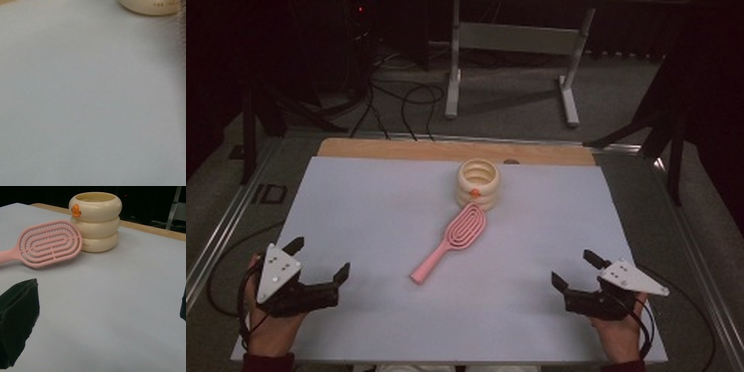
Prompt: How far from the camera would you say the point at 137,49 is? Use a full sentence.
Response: In camera coordinates, the point at 137,49 has a depth of 0.360 m.

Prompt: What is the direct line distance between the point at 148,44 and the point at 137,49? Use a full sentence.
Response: A string stretched from the point at 148,44 to the point at 137,49 would measure 0.018 m.

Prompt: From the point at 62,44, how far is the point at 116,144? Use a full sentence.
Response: A string stretched from the point at 62,44 to the point at 116,144 would measure 0.156 m.

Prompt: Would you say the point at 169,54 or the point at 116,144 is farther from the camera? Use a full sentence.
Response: For the point at 169,54 versus the point at 116,144, the deeper object is the point at 169,54.

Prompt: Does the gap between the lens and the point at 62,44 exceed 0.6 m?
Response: No

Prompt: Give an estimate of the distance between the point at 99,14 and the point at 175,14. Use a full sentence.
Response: The segment joining the point at 99,14 and the point at 175,14 has a length of 0.102 m.

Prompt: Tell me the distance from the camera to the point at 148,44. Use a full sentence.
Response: The point at 148,44 has a depth from the camera of 0.368 m.

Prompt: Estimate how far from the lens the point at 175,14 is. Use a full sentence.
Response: The estimated depth of the point at 175,14 from the camera is 0.419 m.

